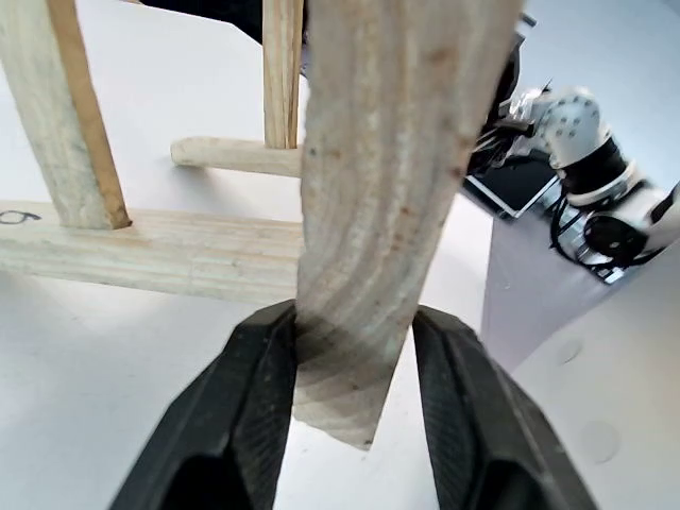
What's the distance to the point at (447,115) from the camera position?
Options: 1.1 inches | 2.3 inches
2.3 inches
the depth at the point at (58,200)?
Options: 4.5 inches | 3.2 inches
4.5 inches
the depth at the crossbar near (149,249)?
Options: 4.7 inches | 8.2 inches
4.7 inches
Find the distance between the crossbar near (149,249) and the point at (85,273).
Options: 1.2 inches | 4.0 inches | 2.2 inches | 7.4 inches
1.2 inches
From where this photo was taken, how far away is the point at (437,206)?
Options: 2.5 inches | 0.6 inches | 5.4 inches | 1.2 inches
2.5 inches
If you stretched a string from the point at (122,349) straight to the point at (38,343), how long would it be?
Options: 4.8 inches | 2.6 inches | 1.4 inches
1.4 inches
